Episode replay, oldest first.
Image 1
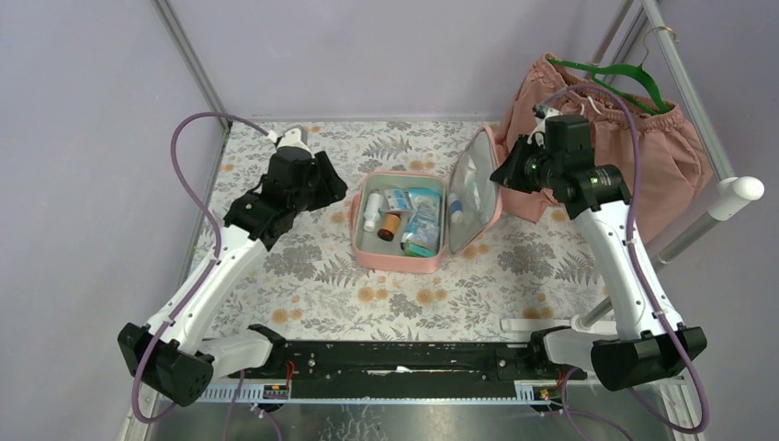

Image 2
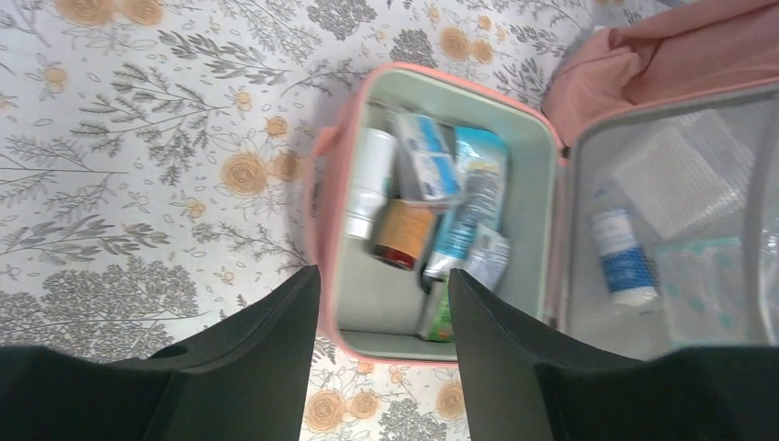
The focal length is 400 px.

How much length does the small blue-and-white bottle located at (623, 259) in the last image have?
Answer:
8.3 centimeters
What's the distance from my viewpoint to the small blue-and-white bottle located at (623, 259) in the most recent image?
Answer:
33.6 centimeters
